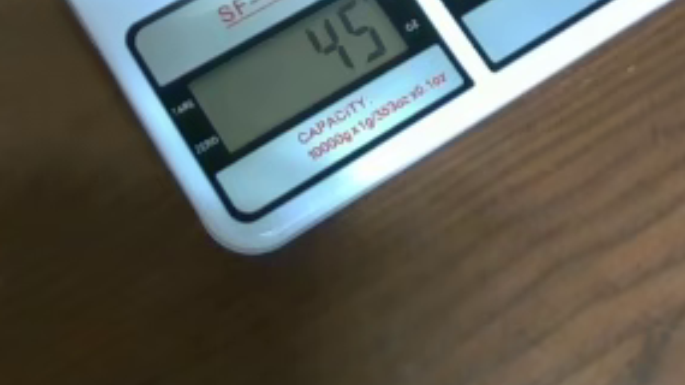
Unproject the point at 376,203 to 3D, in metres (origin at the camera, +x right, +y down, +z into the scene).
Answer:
(0.008, 0.002, 0.197)

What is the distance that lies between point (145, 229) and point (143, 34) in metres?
0.047

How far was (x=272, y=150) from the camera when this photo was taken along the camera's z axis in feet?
0.599

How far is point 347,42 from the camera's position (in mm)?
189

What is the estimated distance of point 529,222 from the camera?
19.8 centimetres

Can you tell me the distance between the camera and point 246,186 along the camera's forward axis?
0.591ft

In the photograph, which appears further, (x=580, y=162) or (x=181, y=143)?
(x=580, y=162)

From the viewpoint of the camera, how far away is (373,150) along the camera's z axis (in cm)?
18.6

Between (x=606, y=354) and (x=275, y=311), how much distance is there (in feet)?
0.263

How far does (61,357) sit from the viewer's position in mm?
183

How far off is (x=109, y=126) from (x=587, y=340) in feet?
0.426

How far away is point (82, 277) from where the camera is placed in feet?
0.616

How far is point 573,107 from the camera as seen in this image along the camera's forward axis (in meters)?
0.208

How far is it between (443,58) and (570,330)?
0.239ft

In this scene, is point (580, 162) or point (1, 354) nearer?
point (1, 354)

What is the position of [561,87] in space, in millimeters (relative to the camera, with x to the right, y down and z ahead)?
(59, -28, 209)

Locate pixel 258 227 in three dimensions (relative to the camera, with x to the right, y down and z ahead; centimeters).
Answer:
(-1.9, 0.8, 17.9)

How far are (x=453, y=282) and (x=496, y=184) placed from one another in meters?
0.028

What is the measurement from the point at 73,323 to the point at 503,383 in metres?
0.102

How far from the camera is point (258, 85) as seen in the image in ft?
0.606
